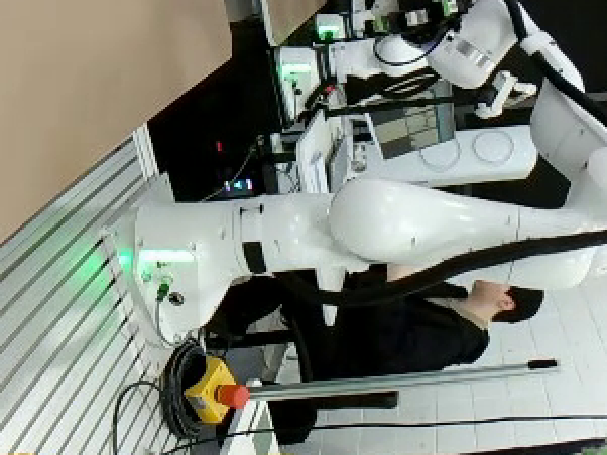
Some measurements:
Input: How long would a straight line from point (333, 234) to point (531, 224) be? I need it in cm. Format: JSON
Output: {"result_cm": 25.8}
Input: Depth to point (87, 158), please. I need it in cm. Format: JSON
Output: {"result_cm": 61.9}
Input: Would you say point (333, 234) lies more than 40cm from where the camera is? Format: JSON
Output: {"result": true}
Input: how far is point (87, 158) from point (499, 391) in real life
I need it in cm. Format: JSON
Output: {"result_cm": 359.3}
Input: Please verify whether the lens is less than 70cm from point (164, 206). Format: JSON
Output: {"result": false}
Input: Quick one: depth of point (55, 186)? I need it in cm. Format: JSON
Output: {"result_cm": 56.1}
